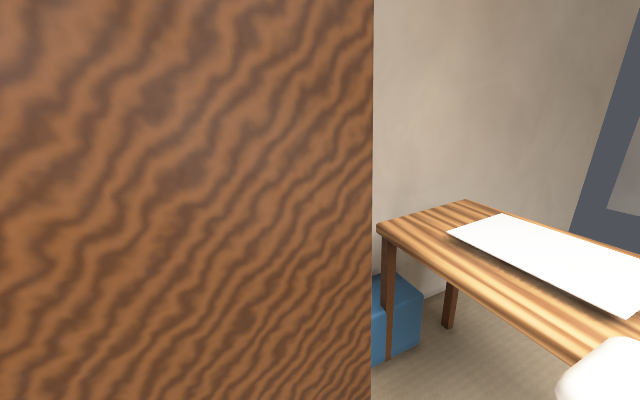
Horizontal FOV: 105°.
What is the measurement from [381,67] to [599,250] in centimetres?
77.3

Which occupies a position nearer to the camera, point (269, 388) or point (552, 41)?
point (269, 388)

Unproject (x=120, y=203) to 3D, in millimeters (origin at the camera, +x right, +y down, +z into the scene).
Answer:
(-248, 4, 308)

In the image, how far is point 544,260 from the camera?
1.813 ft

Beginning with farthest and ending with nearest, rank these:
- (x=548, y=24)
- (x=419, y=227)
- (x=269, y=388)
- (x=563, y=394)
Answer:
(x=548, y=24), (x=419, y=227), (x=269, y=388), (x=563, y=394)

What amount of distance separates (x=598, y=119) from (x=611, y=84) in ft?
0.649

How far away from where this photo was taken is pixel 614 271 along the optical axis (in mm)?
505

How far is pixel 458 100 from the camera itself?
1038 mm

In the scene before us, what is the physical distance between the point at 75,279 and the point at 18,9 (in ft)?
0.955

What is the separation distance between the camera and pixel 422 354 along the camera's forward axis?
3.504 ft

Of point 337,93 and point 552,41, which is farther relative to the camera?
point 552,41

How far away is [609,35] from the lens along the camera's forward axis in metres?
1.320

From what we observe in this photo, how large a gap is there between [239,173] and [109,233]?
0.176 metres

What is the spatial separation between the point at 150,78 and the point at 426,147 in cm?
99.9

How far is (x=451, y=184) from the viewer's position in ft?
3.853

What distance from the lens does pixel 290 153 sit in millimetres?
376

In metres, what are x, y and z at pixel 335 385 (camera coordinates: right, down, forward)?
(0.037, 0.439, 0.586)

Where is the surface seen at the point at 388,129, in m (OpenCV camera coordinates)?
(0.260, -0.268, 0.942)

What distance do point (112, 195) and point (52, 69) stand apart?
0.452 ft

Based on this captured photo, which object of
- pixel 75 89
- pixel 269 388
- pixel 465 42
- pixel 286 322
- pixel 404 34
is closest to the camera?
pixel 75 89

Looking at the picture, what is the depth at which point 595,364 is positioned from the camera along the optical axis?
22.7 centimetres

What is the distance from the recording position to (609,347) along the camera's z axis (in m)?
0.242

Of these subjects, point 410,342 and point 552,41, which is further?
point 552,41
